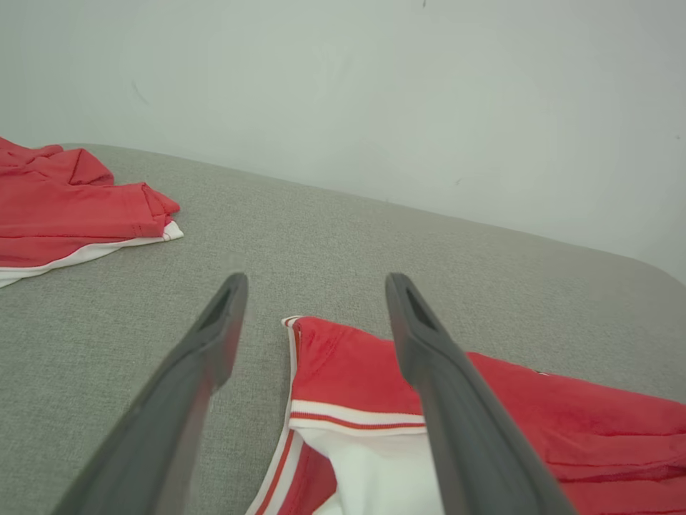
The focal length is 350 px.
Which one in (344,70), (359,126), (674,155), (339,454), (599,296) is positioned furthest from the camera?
(674,155)

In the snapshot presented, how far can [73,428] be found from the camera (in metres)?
0.17

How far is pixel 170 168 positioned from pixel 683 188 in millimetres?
949

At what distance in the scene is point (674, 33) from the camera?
54.8 cm

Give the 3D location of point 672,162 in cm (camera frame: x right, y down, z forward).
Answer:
(62.7, -18.1, 68.6)

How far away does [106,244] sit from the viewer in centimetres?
25.0

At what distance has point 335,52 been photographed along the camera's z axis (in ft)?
1.66

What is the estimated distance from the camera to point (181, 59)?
482 millimetres

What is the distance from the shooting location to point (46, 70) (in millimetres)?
462

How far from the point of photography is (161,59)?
0.48 metres

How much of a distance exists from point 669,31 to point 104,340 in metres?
0.85

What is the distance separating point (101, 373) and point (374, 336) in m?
0.18

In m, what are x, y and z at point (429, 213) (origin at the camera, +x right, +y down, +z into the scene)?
(0.119, -0.061, 0.495)

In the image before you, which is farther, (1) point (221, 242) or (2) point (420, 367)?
(1) point (221, 242)

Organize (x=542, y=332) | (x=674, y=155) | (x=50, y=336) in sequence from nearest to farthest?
(x=50, y=336) → (x=542, y=332) → (x=674, y=155)

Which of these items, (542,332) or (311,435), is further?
(542,332)

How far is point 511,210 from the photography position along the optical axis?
0.71 m

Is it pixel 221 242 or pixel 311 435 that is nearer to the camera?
pixel 311 435

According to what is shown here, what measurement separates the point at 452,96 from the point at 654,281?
1.416ft

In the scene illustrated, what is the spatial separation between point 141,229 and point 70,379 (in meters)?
0.12

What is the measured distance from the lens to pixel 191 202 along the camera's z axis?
34.0cm

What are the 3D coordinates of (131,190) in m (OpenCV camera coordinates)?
(-0.193, -0.061, 0.299)

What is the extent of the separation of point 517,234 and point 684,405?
282 mm
